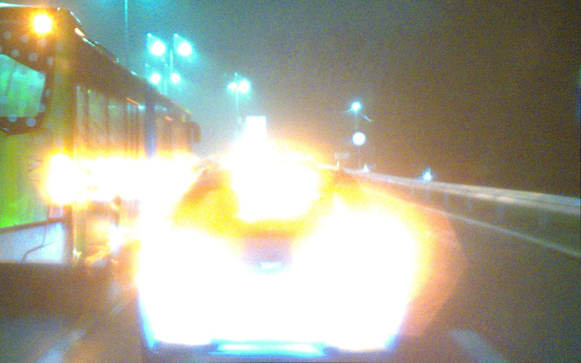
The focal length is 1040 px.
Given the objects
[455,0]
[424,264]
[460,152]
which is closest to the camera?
[424,264]

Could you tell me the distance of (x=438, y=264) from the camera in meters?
15.2

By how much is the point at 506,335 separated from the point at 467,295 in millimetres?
2770

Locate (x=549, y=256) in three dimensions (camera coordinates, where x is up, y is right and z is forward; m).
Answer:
(-1.25, 4.16, 16.57)

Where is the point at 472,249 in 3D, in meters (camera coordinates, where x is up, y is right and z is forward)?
(-1.24, 3.20, 18.06)

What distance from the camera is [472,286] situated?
1288 centimetres

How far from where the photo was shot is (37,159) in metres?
10.5

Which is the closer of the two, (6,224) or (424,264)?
(6,224)

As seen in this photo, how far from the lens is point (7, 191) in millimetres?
10472

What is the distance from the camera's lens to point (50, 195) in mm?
10515

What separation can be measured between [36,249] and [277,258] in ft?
16.3

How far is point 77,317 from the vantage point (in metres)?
10.2

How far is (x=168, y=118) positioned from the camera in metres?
18.7

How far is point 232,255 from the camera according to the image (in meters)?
6.24

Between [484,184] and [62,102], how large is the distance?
3433 centimetres

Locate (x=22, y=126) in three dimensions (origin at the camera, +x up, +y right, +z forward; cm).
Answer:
(51, -270, 1052)

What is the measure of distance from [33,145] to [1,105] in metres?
0.52

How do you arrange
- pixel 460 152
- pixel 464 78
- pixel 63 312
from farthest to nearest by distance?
1. pixel 460 152
2. pixel 464 78
3. pixel 63 312

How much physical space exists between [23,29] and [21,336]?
307cm

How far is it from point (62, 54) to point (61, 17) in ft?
1.24

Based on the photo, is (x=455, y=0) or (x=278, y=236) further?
(x=455, y=0)

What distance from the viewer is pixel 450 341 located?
8.83m

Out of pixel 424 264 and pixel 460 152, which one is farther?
pixel 460 152
